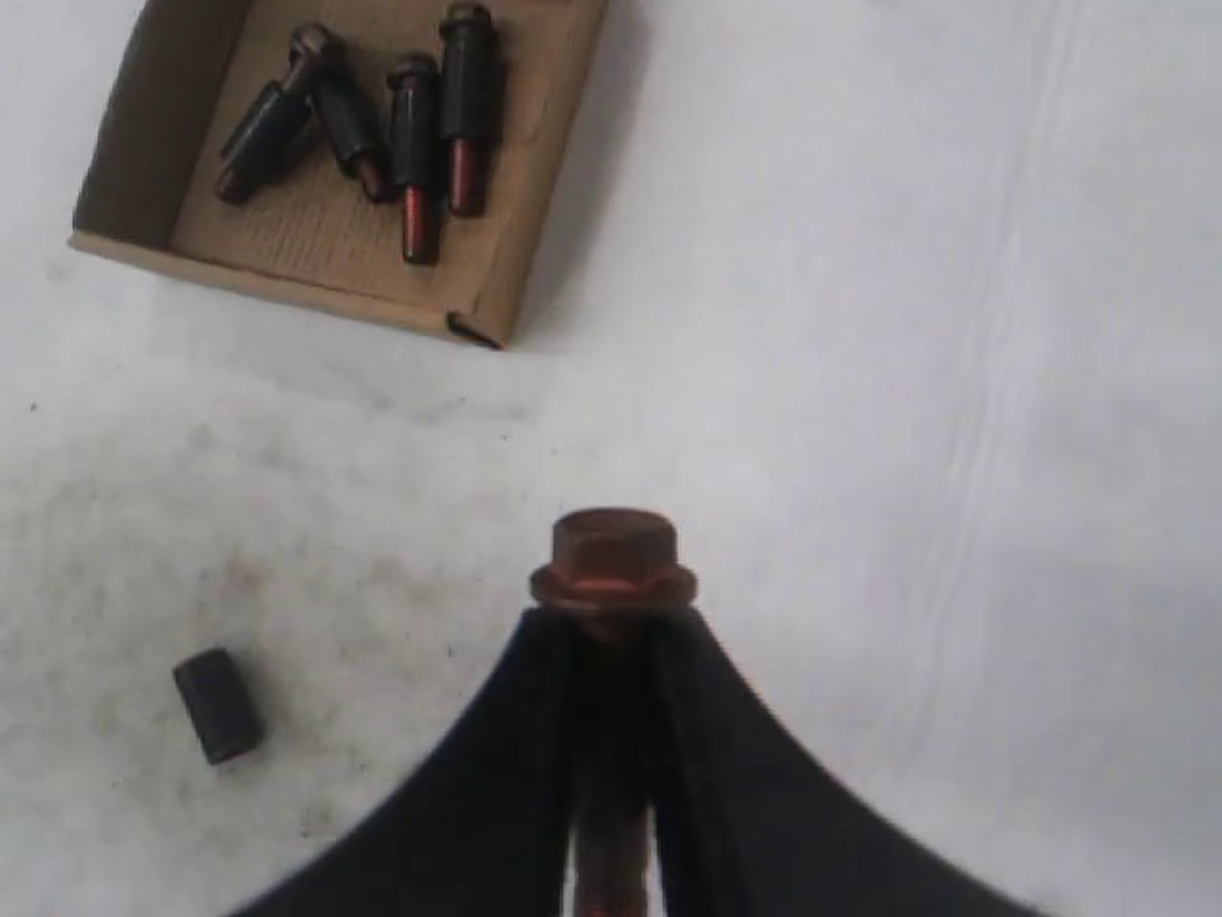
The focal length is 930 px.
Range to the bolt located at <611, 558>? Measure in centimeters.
about 10.5 centimeters
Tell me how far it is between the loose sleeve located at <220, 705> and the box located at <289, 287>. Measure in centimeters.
about 13.7 centimeters
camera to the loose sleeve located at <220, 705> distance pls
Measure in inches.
about 12.0 inches
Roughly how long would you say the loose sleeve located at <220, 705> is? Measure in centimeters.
about 3.5 centimeters
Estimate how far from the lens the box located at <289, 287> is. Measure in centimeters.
about 29.7 centimeters
